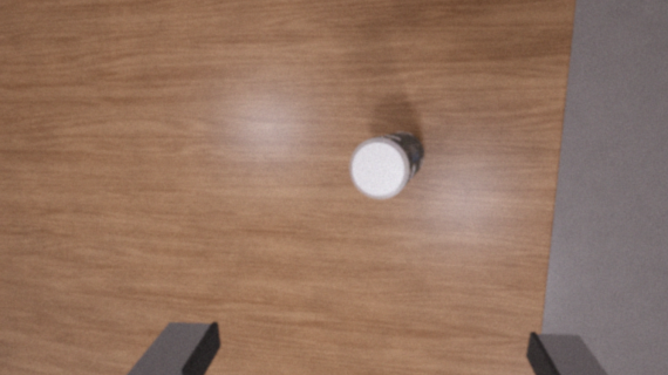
- Is the can less than 570mm from where the fingers end? Return a boolean.
- true
- teleop check: sideways distance from claw to the surface at 530,31? In millimetres, please.
- 153mm to the right
- To center the gripper on the surface at 322,27, go left or right?
- left
- What lateral correction lines the TCP up with the surface at 499,234? In millimetres, please.
- 139mm to the right
